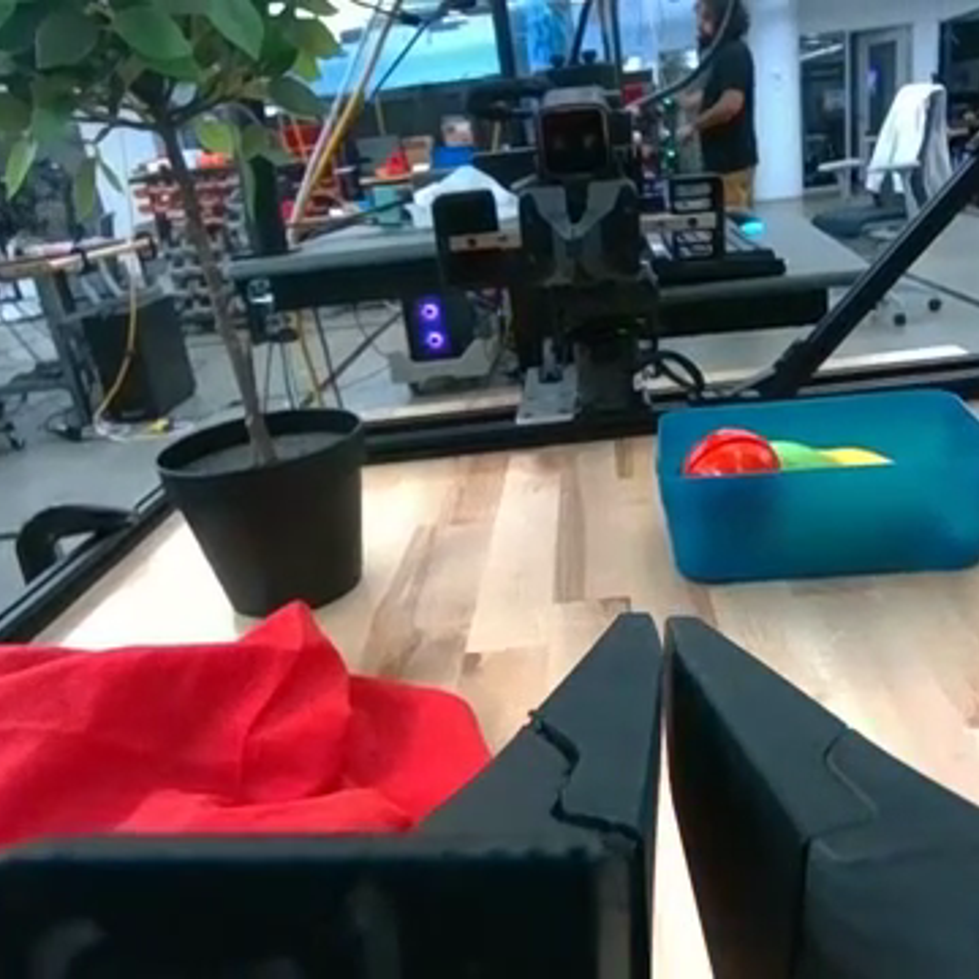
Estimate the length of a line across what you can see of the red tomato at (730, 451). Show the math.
Real size ~ 4.9 cm
Endpoints: (692, 451), (773, 451)
Size in pixels = 773 - 692 = 81 px
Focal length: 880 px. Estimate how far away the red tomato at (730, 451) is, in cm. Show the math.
Distance = focal length * real size / size in pixels = 880 * 4.9 / 81 = 53.2 cm
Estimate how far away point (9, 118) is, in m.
0.421
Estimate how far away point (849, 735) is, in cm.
7.2
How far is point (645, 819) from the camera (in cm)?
6.2
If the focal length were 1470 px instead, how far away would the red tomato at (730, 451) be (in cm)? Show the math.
Distance = focal length * real size / size in pixels = 1470 * 4.9 / 81 = 88.9 cm
